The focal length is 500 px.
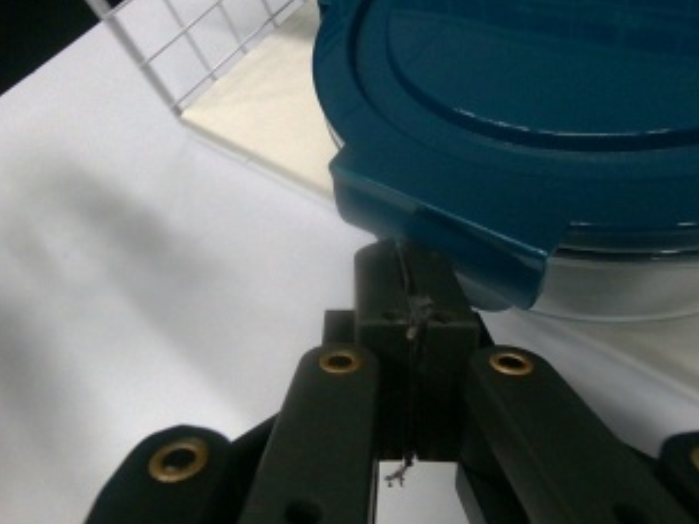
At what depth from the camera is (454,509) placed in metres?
0.138

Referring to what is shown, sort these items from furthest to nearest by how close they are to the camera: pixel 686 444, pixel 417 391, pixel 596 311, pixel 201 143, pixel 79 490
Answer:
1. pixel 201 143
2. pixel 79 490
3. pixel 596 311
4. pixel 417 391
5. pixel 686 444

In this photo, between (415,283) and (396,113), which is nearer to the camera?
(415,283)

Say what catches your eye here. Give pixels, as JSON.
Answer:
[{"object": "blue container lid", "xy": [596, 113]}]

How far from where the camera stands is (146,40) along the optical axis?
0.364 metres

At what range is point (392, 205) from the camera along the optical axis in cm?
9.6

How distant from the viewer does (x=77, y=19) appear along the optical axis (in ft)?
1.499

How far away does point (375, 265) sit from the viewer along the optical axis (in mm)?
94

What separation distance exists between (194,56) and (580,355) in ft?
0.955

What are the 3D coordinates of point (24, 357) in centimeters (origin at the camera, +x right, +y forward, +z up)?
(-14.4, 21.9, -4.2)

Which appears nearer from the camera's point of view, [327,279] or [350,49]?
[350,49]

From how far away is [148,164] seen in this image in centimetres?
27.4

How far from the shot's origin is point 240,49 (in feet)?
0.997

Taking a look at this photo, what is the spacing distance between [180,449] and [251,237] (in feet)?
0.536

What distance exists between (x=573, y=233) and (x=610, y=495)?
6.0cm

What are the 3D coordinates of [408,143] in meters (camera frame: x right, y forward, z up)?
(0.012, 0.103, 0.024)

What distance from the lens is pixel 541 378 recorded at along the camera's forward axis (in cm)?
7.0

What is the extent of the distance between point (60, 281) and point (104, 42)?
9.32 inches
